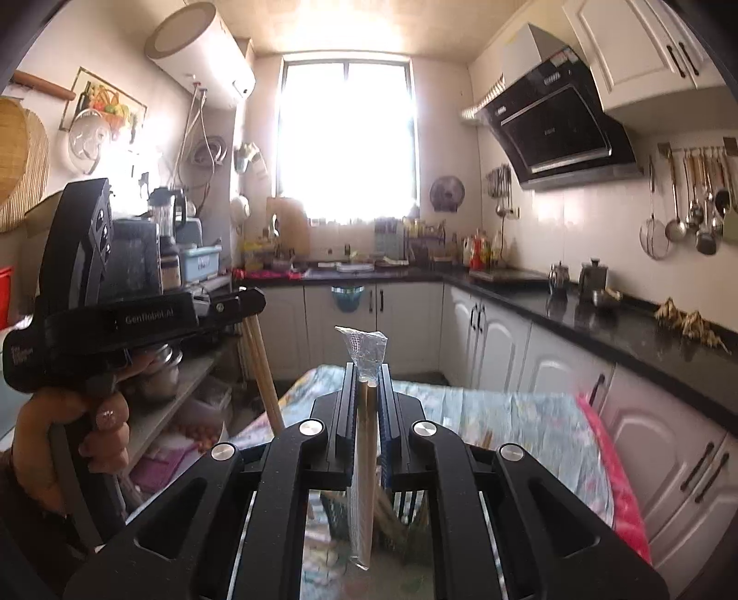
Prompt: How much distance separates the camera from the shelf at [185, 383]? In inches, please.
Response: 37.8

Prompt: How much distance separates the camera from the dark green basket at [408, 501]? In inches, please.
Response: 12.4

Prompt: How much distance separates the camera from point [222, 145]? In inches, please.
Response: 59.5

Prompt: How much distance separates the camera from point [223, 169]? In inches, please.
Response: 61.9

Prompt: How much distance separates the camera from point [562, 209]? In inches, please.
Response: 47.6

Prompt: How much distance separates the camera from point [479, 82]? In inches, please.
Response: 68.0

